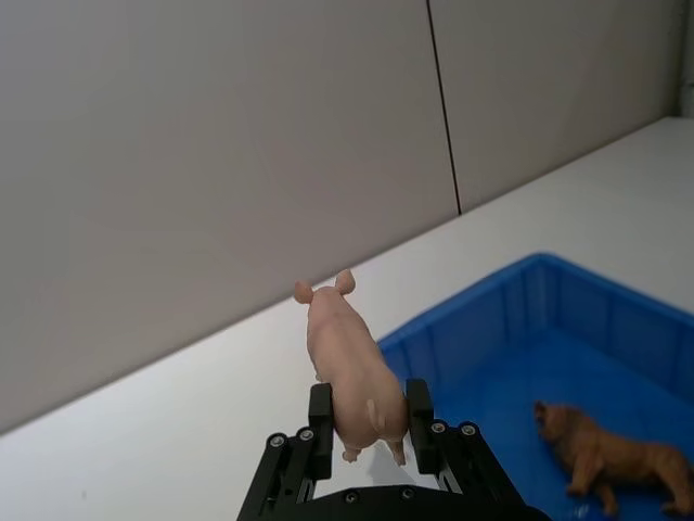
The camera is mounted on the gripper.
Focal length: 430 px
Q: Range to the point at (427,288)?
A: about 45.7cm
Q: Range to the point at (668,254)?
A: about 41.3cm
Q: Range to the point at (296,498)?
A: about 13.3cm
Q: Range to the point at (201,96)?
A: about 41.3cm
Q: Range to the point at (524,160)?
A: about 61.2cm
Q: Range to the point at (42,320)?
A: about 41.2cm
